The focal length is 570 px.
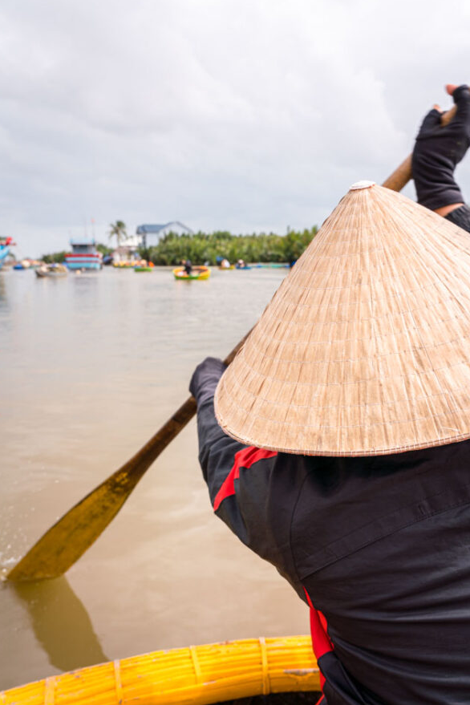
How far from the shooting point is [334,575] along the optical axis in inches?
28.5

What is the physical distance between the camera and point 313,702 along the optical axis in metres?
1.53

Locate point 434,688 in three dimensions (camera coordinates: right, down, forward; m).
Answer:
(0.24, 0.41, 0.68)

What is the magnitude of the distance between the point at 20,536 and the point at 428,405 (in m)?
3.00

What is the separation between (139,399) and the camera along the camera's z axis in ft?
19.8

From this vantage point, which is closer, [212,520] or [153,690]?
[153,690]

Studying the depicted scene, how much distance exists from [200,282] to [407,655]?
28680 mm

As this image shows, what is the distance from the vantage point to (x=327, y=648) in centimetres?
84

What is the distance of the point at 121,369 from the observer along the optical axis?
7.74 metres

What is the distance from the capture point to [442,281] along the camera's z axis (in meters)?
0.75

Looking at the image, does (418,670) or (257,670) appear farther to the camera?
(257,670)

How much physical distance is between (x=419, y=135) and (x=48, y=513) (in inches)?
115

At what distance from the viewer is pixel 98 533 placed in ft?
7.89

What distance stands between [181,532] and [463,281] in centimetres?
273

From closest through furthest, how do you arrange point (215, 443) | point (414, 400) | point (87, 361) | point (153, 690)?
point (414, 400), point (215, 443), point (153, 690), point (87, 361)

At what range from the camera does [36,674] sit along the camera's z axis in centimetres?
216

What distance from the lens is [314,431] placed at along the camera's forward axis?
0.73 m

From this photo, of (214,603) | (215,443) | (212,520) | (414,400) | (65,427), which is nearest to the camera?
(414,400)

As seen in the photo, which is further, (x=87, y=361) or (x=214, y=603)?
(x=87, y=361)

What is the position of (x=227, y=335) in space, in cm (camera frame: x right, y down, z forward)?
(-15, -33, 1125)

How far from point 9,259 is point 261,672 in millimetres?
77465

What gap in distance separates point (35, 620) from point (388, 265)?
234cm

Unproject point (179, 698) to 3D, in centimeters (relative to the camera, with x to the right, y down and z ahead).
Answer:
(-14, 88, 143)
